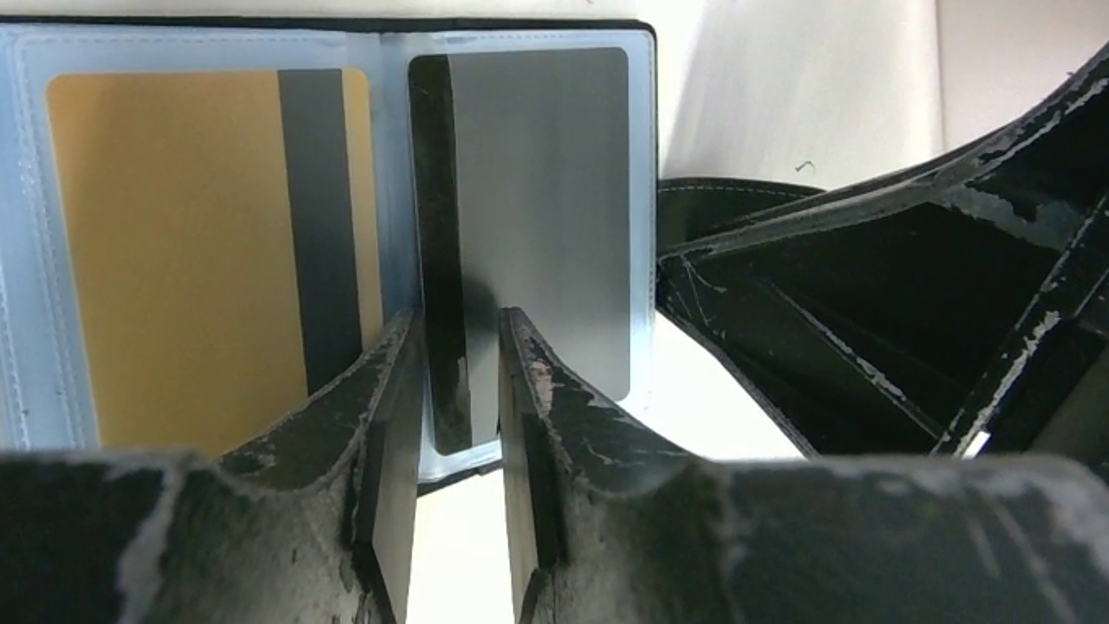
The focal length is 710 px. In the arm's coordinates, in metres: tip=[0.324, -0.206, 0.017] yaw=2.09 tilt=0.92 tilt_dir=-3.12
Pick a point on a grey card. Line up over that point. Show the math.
Grey card: at (539, 217)
Going straight down, the gripper lands at: (459, 323)
Offset right in the picture: about 0.019 m
Offset up in the picture: about 0.021 m
Picture right, in the arm's axes = (cos(yaw), sin(yaw)) = (cos(2.09), sin(2.09)) = (-0.496, 0.868)
Picture up, in the arm's axes = (-sin(yaw), cos(yaw)) = (-0.868, -0.496)
Move = offset right * picture right + offset up * picture up = 0.019 * (-0.496, 0.868) + 0.021 * (-0.868, -0.496) = (-0.028, 0.006) m
Target = tip + move = (0.324, -0.206) + (-0.028, 0.006) = (0.296, -0.200) m
Distance to move = sqrt((-0.028)^2 + 0.006^2) = 0.029 m
Lined up before the move (within 0.02 m)? 0.029 >= 0.02, so no
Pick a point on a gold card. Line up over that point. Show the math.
Gold card: at (199, 258)
Going straight down, the gripper lands at: (459, 323)
Offset right in the picture: about -0.052 m
Offset up in the picture: about 0.018 m
Picture right, in the arm's axes = (cos(yaw), sin(yaw)) = (cos(2.09), sin(2.09)) = (-0.496, 0.868)
Picture up, in the arm's axes = (-sin(yaw), cos(yaw)) = (-0.868, -0.496)
Move = offset right * picture right + offset up * picture up = -0.052 * (-0.496, 0.868) + 0.018 * (-0.868, -0.496) = (0.010, -0.054) m
Target = tip + move = (0.324, -0.206) + (0.010, -0.054) = (0.334, -0.260) m
Distance to move = sqrt(0.010^2 + (-0.054)^2) = 0.055 m
Lined up before the move (within 0.02 m)? 0.055 >= 0.02, so no
